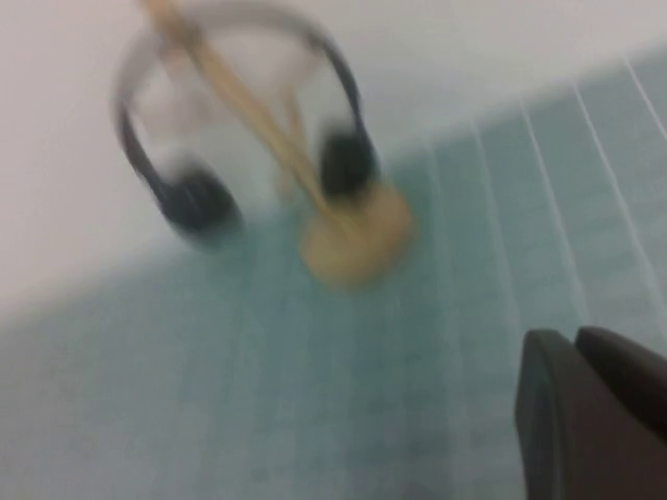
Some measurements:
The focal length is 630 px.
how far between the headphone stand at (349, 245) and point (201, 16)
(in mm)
Roughly 227 millimetres.

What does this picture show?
A blurry view of dark headphones hanging on a wooden stand, on a teal surface with pale lines.

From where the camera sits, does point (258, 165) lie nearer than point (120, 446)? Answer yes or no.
no

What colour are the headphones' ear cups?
Black or very dark

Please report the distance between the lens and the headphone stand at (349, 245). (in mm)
Roughly 524 millimetres.

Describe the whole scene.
A tilted, blurry view shows a pair of dark headphones on a light wooden stand with a rounded base. The stand is on a teal surface marked with pale lines, in front of a pale background. Dark gripper fingers poke into view at the lower right.

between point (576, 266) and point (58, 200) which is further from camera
My answer is point (58, 200).

